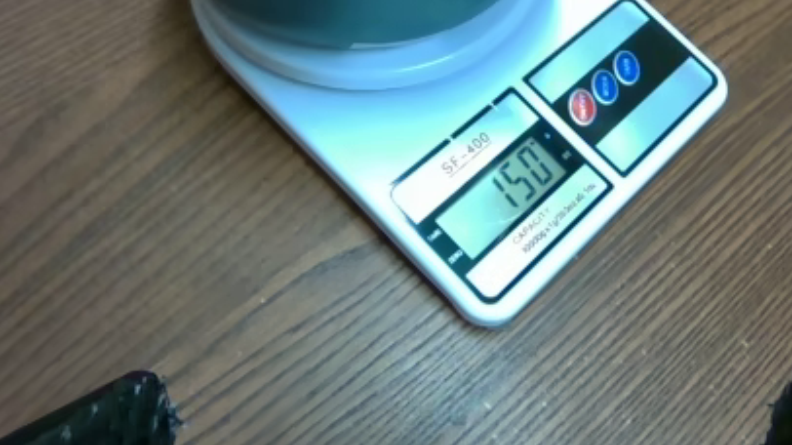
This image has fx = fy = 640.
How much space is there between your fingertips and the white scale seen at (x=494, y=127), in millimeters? About 156 millimetres straight-line.
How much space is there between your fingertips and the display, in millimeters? About 142 millimetres straight-line.
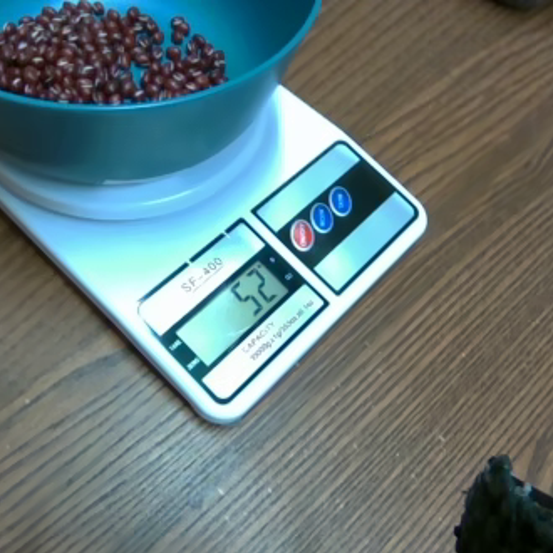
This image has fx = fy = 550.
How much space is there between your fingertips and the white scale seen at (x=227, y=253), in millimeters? About 155 millimetres straight-line.
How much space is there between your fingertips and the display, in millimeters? About 145 millimetres straight-line.
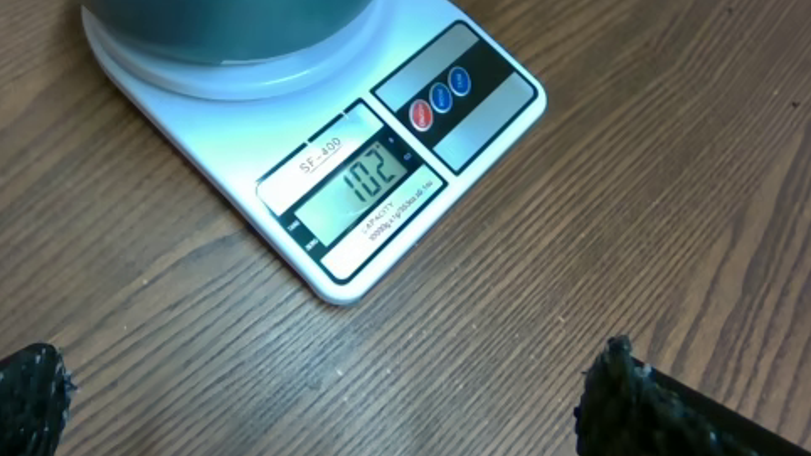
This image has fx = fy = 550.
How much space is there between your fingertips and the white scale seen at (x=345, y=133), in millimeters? About 156 millimetres straight-line.
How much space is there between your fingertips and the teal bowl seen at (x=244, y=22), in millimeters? About 129 millimetres straight-line.
